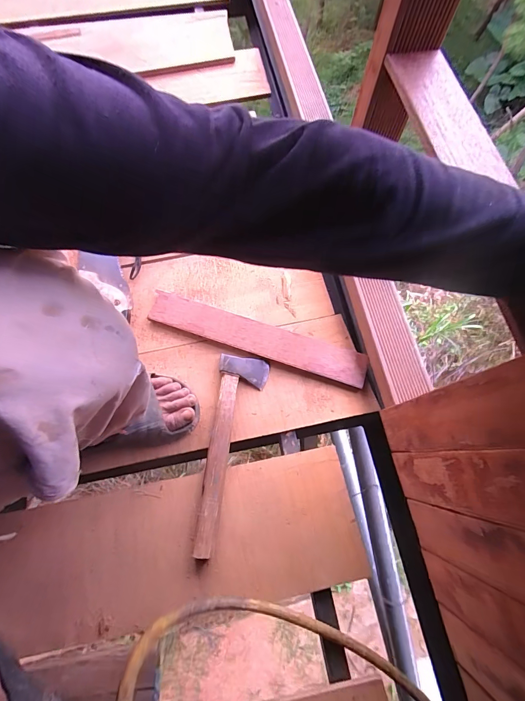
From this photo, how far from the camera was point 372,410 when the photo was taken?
576 millimetres

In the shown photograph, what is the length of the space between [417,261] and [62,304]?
0.748ft

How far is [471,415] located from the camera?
0.33 m

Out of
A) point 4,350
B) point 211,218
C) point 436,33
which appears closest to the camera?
point 4,350

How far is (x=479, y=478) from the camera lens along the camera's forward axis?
0.33m

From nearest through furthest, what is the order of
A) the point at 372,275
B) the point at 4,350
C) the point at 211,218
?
the point at 4,350, the point at 211,218, the point at 372,275

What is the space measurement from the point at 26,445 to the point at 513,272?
12.91 inches

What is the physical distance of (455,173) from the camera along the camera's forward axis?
8.39 inches

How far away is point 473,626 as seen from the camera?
39.9 centimetres

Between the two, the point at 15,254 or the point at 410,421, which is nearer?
the point at 15,254

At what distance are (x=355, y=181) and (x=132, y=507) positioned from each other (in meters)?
0.56

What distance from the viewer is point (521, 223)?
0.21 metres

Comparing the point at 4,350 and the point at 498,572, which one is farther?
the point at 498,572

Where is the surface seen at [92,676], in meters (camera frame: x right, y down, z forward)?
(-0.234, 0.446, 0.465)

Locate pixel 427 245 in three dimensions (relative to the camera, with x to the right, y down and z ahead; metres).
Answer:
(0.107, -0.068, 0.212)

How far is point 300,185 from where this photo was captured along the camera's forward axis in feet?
0.62

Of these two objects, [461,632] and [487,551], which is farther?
[461,632]

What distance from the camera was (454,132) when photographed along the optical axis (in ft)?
1.09

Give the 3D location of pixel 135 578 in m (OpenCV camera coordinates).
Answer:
(-0.191, 0.340, 0.502)

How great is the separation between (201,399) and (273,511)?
0.22m

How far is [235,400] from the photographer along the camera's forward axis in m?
0.58

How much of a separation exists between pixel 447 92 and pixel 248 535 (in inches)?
24.58

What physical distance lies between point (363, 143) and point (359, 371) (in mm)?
433
